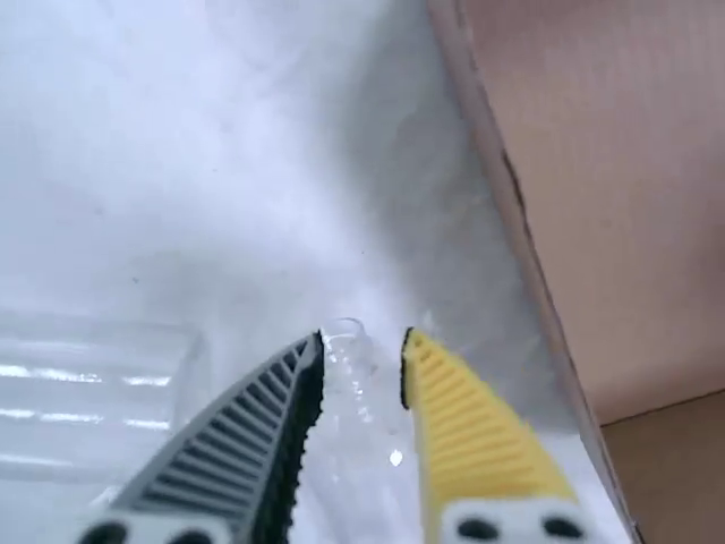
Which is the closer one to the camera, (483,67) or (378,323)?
(483,67)

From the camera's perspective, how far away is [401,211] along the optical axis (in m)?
0.136

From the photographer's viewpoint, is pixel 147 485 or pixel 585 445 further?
pixel 585 445

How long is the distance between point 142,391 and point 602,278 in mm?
142

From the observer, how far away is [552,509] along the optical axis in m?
0.078

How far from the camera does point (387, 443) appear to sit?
0.563ft

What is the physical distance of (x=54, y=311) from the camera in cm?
14.6

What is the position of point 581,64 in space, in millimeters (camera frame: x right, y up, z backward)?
(51, 48, -121)

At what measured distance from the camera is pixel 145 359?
6.07 inches

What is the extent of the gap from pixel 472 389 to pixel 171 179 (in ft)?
0.295

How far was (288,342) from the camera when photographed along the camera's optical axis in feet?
0.502

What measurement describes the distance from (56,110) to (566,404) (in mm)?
167

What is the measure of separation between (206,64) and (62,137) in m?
0.041

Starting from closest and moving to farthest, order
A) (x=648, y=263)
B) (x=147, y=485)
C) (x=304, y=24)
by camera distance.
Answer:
(x=147, y=485), (x=304, y=24), (x=648, y=263)

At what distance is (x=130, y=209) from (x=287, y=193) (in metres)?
0.041

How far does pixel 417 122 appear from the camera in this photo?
0.414 ft

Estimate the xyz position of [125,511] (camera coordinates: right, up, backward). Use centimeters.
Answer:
(-3.5, -3.6, -7.6)

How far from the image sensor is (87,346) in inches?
5.97

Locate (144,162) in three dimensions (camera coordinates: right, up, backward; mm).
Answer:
(-55, 27, -129)

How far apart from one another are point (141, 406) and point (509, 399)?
0.117 meters

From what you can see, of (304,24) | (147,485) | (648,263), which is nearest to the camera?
(147,485)

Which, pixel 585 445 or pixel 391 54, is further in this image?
pixel 585 445

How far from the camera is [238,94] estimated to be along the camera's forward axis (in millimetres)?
123
